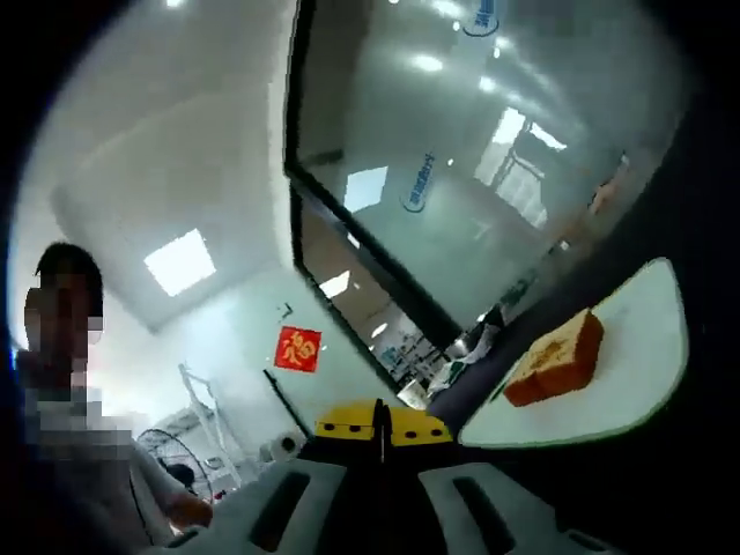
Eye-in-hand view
Where along the depth axis is the point at <237, 285>, counting from the camera? No need to be exact. Don't use digits. one hundred thirty-one centimetres
Is the gap between the camera and the point at <376, 265> smaller than 200 centimetres? True or false? true
In this image, is the point at <222, 168> over 60 centimetres away from the camera? True or false? true
What's the z-distance of the point at <540, 217> from the camera? No need to be exact. Don't use digits. forty-eight centimetres
Depth of the point at <257, 273> from the viewer? No need to be exact. Don't use digits. one hundred thirty-nine centimetres
depth from camera for the point at <222, 112>
No need to be exact. Don't use digits. seventy-seven centimetres
Tell me the distance between the camera and the point at <512, 112>. No need to be exact. Don't use digits. forty centimetres
Q: distance between the point at <237, 285> and the point at <540, 217>? No need to be exact. Don't use digits. one hundred fifty-one centimetres
